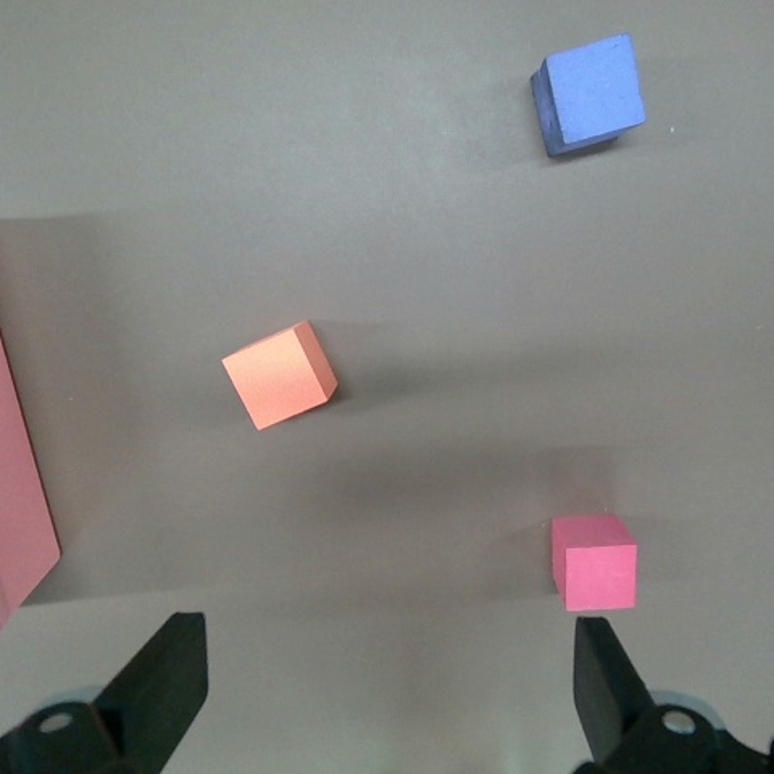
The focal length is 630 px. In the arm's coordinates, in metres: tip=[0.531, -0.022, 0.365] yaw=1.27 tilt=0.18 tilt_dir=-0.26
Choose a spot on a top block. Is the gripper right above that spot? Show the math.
Top block: pixel (586, 87)
Where the gripper would land: (416, 349)
Gap right in the picture ≈ 0.121 m
Gap up in the picture ≈ 0.189 m
Picture right, in the arm's axes = (cos(yaw), sin(yaw)) = (cos(1.27), sin(1.27)) = (0.296, 0.955)
Picture up, in the arm's axes = (-sin(yaw), cos(yaw)) = (-0.955, 0.296)
Move = gap right · picture right + gap up · picture up = 0.121 · (0.296, 0.955) + 0.189 · (-0.955, 0.296) = (-0.145, 0.171) m
New position = tip + move = (0.531, -0.022) + (-0.145, 0.171) = (0.386, 0.149) m
Length of the move = √((-0.145)² + 0.171²) = 0.224 m
Lined up (within 0.02 m)? 0.224 ≥ 0.02, so no
